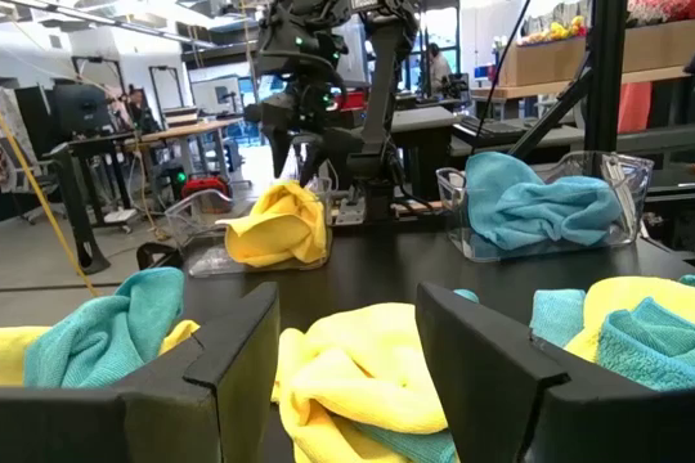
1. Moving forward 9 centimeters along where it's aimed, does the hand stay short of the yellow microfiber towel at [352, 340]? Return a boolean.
true
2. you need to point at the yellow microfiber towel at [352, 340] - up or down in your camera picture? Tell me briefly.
Nudge it down.
